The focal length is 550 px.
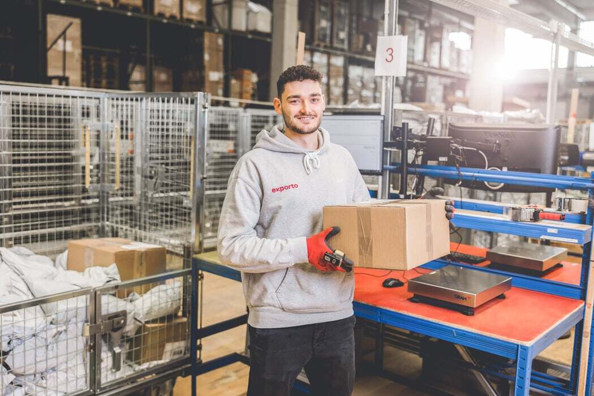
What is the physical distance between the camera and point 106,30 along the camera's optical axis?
6.29m

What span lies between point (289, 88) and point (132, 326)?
1532 mm

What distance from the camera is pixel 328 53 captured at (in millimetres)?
7848

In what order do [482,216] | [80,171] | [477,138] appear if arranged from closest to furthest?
[482,216]
[477,138]
[80,171]

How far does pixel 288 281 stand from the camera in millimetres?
1742

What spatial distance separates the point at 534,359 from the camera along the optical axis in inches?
112

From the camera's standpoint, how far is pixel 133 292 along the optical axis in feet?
9.35

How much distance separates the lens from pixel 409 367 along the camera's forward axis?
136 inches

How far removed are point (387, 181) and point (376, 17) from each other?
7673 mm

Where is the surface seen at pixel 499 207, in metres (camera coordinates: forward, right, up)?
(2.62, 0.96, -0.05)

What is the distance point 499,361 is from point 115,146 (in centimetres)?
244

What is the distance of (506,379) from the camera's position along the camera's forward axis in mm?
2781

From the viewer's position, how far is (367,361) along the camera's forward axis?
10.9ft

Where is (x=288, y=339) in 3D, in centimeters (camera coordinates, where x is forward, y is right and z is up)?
(174, -3, -44)

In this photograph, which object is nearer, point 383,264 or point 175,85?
point 383,264

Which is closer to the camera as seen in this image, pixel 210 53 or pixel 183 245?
pixel 183 245

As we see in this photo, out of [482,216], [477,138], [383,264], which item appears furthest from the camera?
[477,138]

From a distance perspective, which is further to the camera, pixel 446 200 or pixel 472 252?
pixel 472 252

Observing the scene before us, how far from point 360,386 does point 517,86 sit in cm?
1443

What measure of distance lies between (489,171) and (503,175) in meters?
0.09

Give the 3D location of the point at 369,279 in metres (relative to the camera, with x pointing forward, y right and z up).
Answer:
(2.53, 0.33, -0.37)

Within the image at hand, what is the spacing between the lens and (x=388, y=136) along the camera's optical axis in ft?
9.91

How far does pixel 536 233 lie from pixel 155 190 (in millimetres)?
2126
